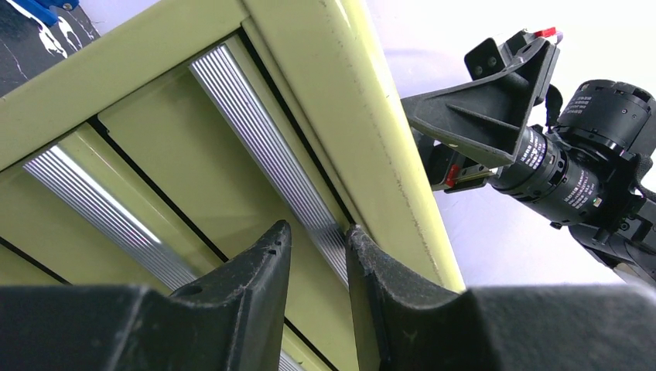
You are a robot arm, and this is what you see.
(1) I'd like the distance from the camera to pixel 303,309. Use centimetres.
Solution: 18.1 cm from the camera.
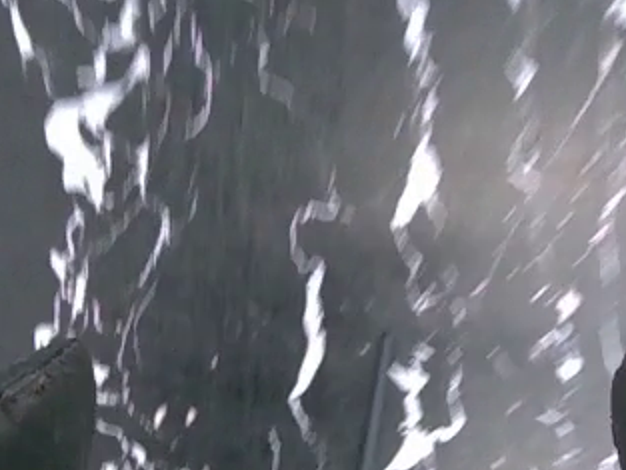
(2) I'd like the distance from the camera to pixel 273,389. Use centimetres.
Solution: 31.8 cm from the camera.
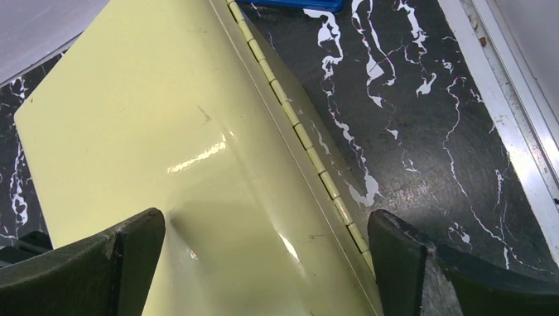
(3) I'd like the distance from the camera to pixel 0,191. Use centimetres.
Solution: 47.5 cm from the camera.
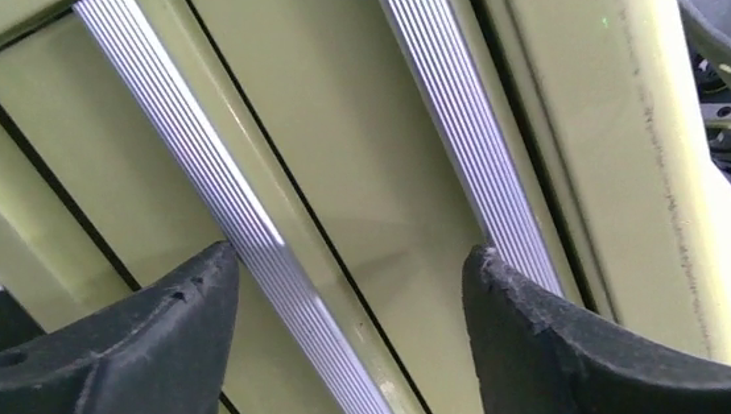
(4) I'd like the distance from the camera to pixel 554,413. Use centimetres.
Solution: 8.2 cm from the camera.
